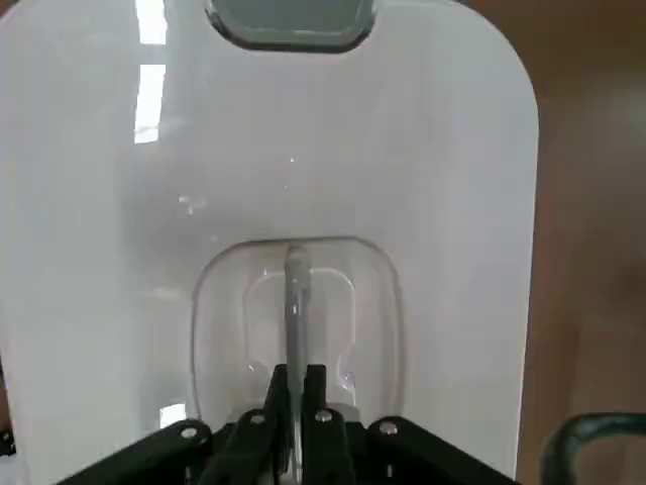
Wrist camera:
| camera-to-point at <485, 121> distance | 6.6 inches. |
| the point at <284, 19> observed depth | 5.7 inches. |
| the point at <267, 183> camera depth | 6.0 inches. |
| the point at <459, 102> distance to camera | 6.5 inches. |
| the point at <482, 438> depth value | 7.8 inches. |
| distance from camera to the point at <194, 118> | 5.7 inches. |
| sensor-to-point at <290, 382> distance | 5.4 inches. |
